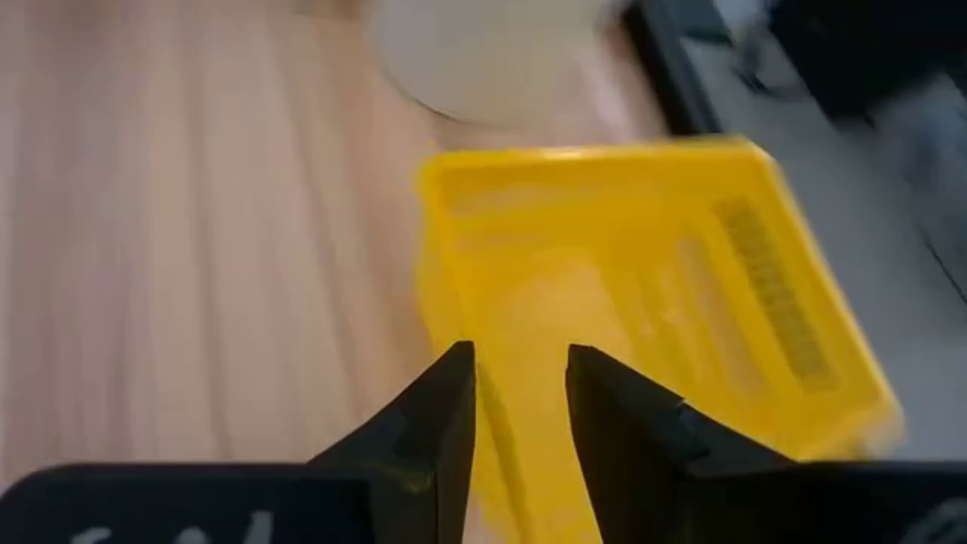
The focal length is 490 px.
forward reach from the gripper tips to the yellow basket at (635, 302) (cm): 10.5
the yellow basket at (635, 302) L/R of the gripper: right
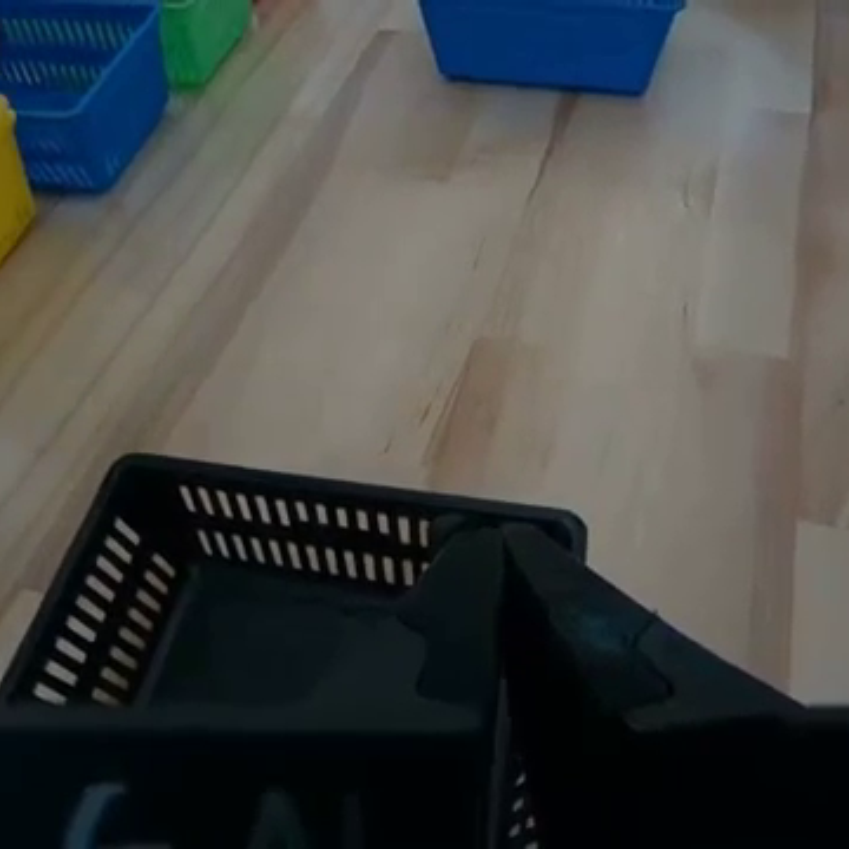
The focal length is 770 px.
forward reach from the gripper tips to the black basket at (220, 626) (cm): 13.7
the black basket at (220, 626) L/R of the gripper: left
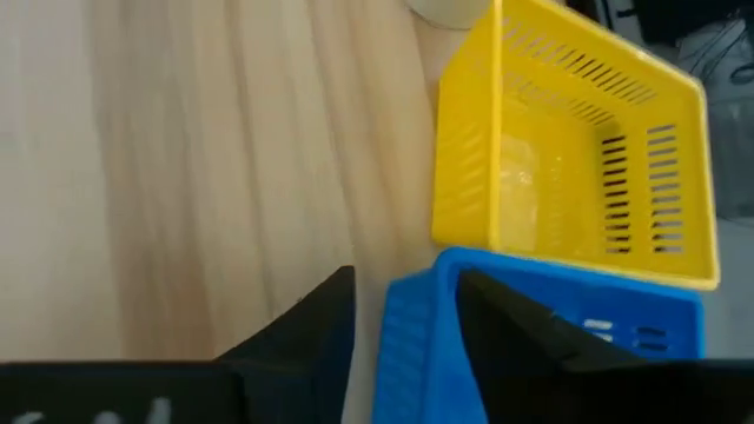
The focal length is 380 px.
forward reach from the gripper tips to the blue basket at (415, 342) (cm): 0.9
